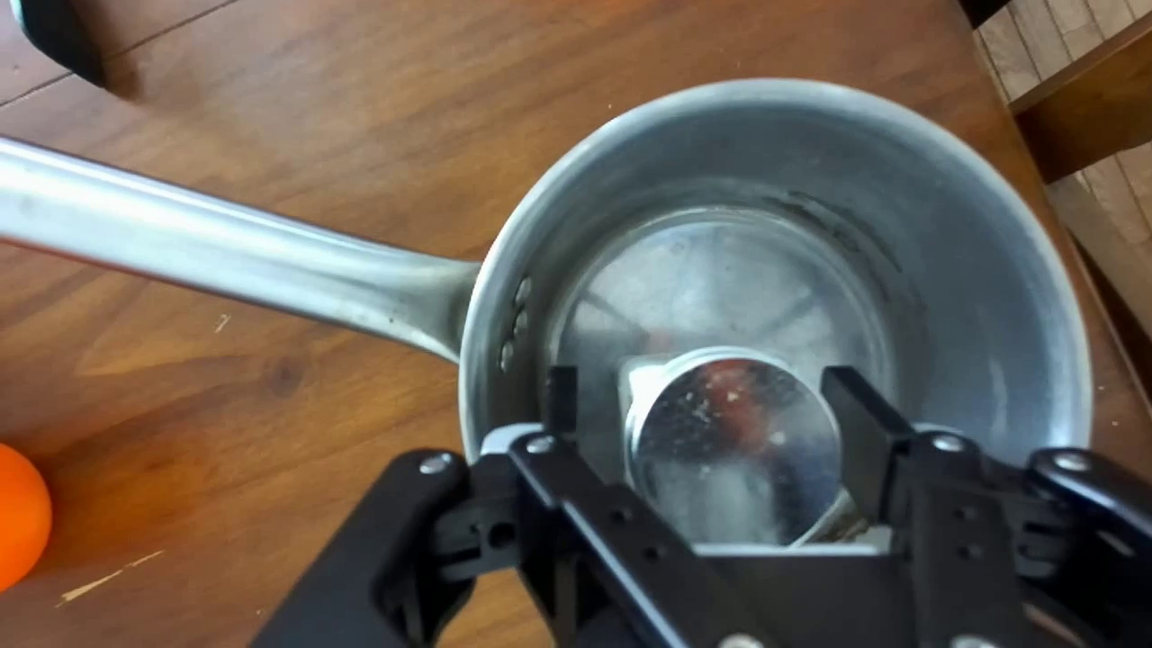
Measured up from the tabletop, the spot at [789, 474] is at 111 mm.
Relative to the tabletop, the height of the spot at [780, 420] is 111 mm.
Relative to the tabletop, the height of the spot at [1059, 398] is 84 mm.
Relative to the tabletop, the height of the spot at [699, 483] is 111 mm.
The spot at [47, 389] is 0 mm above the tabletop.
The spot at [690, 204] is 22 mm above the tabletop.
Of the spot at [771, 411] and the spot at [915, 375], the spot at [771, 411] is higher.
